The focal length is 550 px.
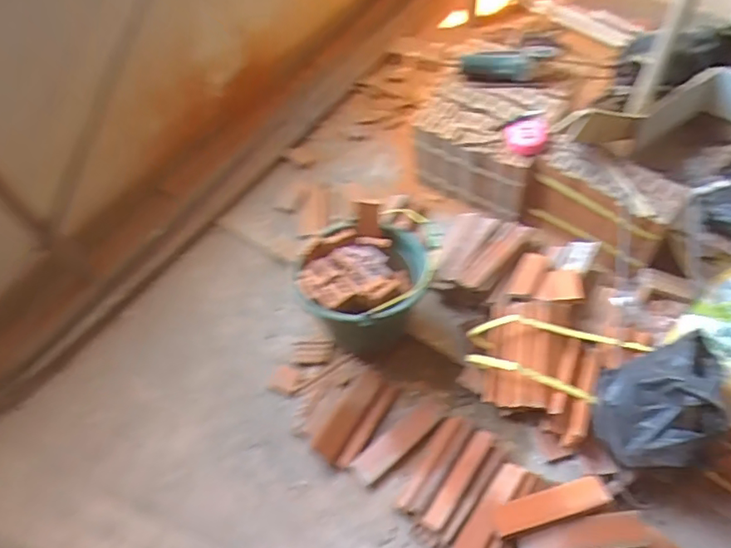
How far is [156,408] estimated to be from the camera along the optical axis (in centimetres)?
128.3

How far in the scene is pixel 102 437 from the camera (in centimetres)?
126.0

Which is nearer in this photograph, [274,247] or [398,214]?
[398,214]

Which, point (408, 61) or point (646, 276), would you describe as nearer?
point (646, 276)

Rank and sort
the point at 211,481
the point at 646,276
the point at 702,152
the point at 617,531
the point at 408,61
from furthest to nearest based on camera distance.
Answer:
the point at 408,61 → the point at 702,152 → the point at 646,276 → the point at 211,481 → the point at 617,531

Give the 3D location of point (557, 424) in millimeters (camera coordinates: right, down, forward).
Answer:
(412, 323, 1178)

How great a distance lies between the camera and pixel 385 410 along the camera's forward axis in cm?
125.4

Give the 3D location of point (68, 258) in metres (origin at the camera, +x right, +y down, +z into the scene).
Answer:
(-0.746, -0.039, 1.381)

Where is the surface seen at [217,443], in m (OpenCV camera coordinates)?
(-0.336, 0.384, 1.244)

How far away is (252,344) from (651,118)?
118.2 cm

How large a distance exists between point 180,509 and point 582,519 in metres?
0.823

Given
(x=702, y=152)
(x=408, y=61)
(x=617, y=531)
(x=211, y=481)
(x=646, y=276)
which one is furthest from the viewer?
(x=408, y=61)

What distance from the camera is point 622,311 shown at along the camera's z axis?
126.9 cm

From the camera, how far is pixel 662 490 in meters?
1.120

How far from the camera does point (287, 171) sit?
64.60 inches

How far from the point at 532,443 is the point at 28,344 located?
1.245 metres

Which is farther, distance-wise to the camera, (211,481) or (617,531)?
(211,481)

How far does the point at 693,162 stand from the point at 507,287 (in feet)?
2.220

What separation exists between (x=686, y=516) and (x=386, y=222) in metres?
0.863

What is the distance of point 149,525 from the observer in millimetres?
1158

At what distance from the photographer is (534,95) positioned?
142.2 cm

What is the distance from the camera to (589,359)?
1.216 m

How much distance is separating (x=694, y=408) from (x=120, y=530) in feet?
3.744
